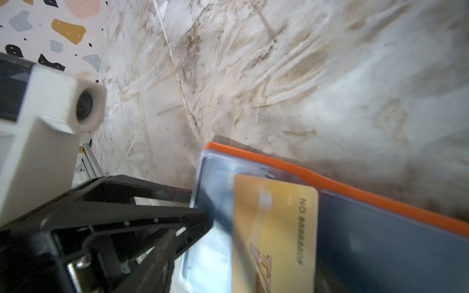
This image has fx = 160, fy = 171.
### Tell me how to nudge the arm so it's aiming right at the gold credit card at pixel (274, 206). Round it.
Right by 1 inch, up by 1 inch

